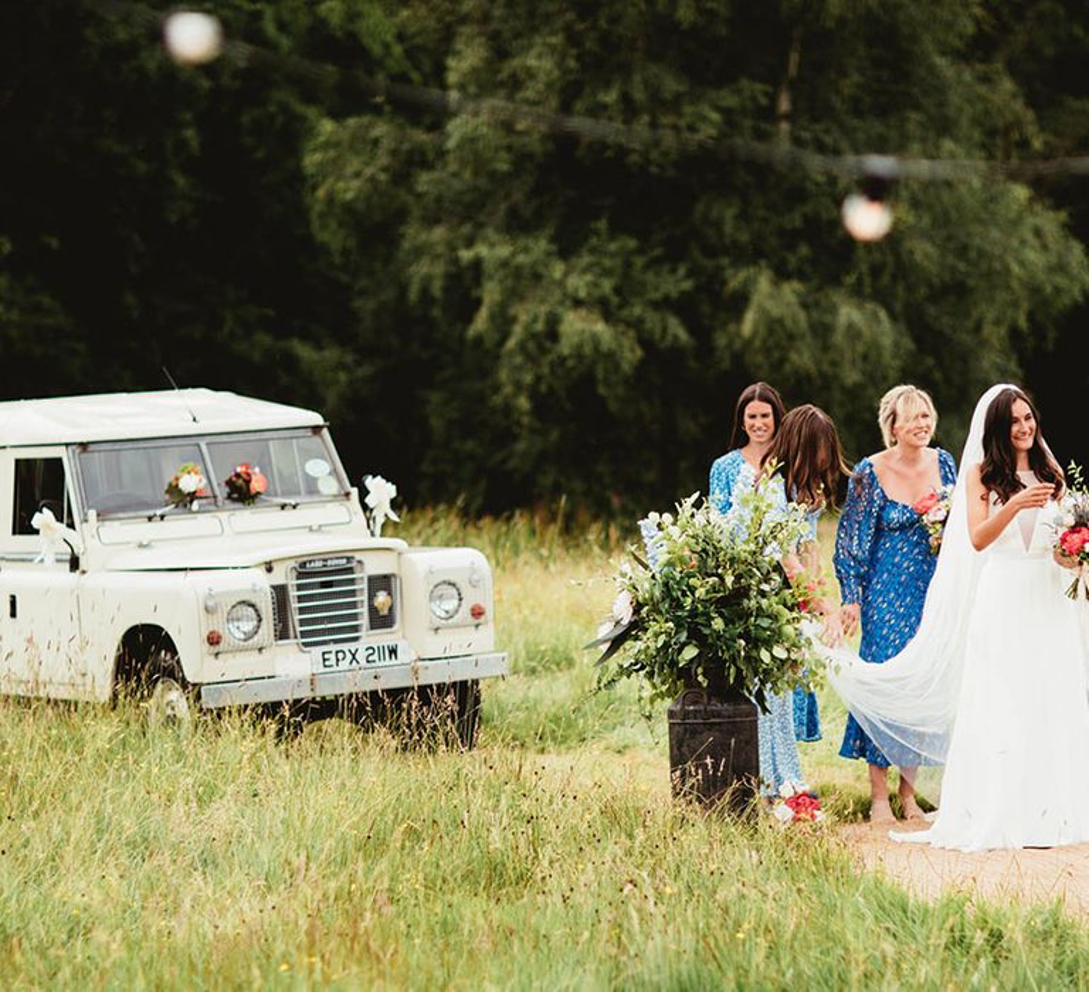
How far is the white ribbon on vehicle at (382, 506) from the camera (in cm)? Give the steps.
Endpoints: (374, 475), (380, 536)
True size ≈ 36.9 cm
Apparent size = √((380 - 374)² + (536 - 475)²) = 61 px
Focal length ≈ 3490 px
Depth = focal length · true size / apparent size = 3490 · 36.9 / 61 = 2111.2 cm
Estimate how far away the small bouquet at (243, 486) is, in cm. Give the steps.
Endpoints: (224, 483), (267, 483)
True size ≈ 25.5 cm
Apparent size = 267 - 224 = 43 px
Depth = focal length · true size / apparent size = 3490 · 25.5 / 43 = 2069.7 cm
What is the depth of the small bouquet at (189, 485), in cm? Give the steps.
Endpoints: (188, 462), (188, 508)
True size ≈ 26.4 cm
Apparent size = 508 - 462 = 46 px
Depth = focal length · true size / apparent size = 3490 · 26.4 / 46 = 2003.0 cm
